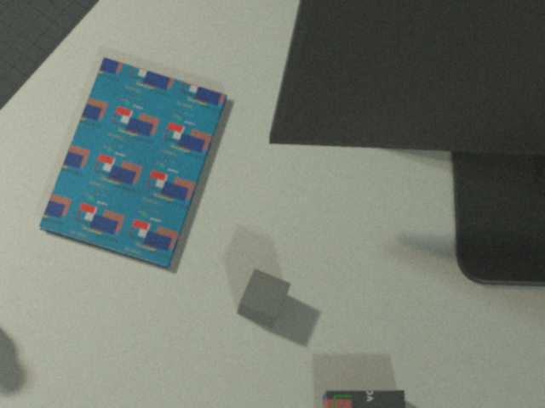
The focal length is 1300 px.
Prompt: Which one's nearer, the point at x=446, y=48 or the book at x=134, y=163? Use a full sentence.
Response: Depth-wise, of the point at x=446, y=48 and the book at x=134, y=163, the nearer is the point at x=446, y=48.

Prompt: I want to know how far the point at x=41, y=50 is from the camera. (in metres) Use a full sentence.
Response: From the viewpoint of this photo, the point at x=41, y=50 is 2.02 m away.

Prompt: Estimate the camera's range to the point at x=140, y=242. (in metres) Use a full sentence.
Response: The distance from the camera to the point at x=140, y=242 is 1.21 m.

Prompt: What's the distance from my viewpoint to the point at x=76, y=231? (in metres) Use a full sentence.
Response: From where the picture was taken, the point at x=76, y=231 is about 1.21 m away.

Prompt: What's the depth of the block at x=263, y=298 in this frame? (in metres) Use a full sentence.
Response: From where the picture was taken, the block at x=263, y=298 is about 1.17 m away.

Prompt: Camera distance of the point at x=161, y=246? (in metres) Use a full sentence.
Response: Measured from the camera, the point at x=161, y=246 is 1.21 m away.

